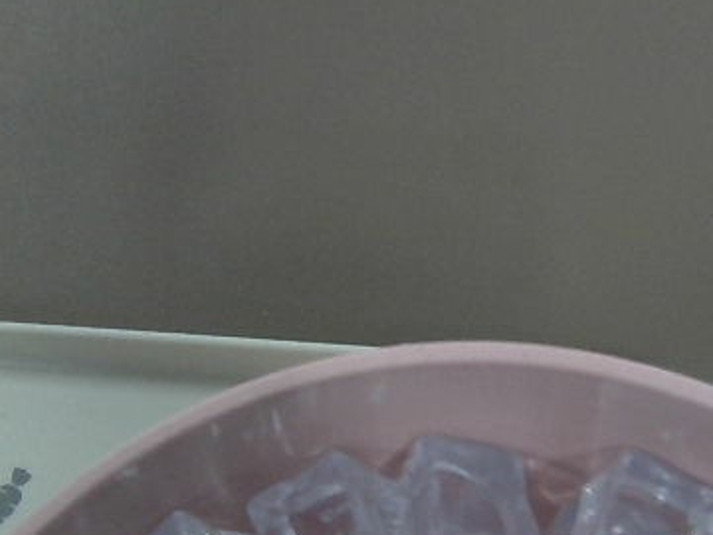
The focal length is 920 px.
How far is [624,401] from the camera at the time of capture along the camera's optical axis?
14.4 cm

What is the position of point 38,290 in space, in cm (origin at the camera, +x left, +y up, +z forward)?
(9.0, -0.7, 27.6)

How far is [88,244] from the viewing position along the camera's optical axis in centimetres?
27.8

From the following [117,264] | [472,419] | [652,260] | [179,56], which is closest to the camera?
[472,419]

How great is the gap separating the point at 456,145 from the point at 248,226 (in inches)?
2.54

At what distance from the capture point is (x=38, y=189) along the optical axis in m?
0.29

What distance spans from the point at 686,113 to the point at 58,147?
185 millimetres

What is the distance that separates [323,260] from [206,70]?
7.3 cm

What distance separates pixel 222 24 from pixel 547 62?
10.0 centimetres

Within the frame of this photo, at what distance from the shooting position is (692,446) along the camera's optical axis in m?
0.15

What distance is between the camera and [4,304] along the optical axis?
27.6 cm

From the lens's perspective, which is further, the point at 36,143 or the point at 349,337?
the point at 36,143

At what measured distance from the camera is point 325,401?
0.493 feet

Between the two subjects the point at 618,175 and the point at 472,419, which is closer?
the point at 472,419

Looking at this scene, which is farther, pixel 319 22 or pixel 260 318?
pixel 319 22

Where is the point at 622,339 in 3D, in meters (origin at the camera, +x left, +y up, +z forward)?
(-0.072, -0.019, 0.243)

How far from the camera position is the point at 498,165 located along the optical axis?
26.6 cm

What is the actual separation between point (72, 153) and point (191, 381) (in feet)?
0.27

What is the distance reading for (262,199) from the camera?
0.27 m

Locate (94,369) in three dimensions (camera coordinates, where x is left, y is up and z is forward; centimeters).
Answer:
(7.2, -2.8, 26.2)

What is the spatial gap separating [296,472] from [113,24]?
0.19 meters

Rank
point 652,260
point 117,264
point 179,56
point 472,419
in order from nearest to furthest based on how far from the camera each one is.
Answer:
point 472,419 < point 652,260 < point 117,264 < point 179,56

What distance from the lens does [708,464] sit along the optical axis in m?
0.15
